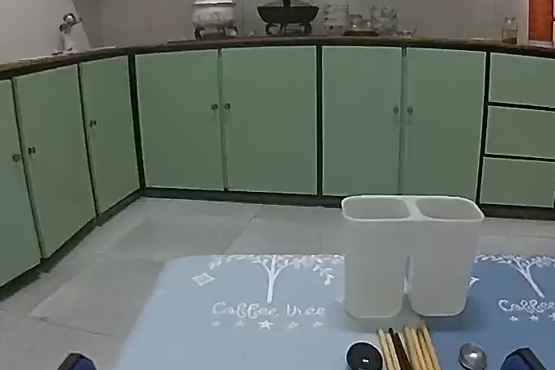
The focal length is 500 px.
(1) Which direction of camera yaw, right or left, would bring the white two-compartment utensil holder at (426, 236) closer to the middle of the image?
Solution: right
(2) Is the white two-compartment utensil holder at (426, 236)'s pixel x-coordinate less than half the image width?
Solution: no
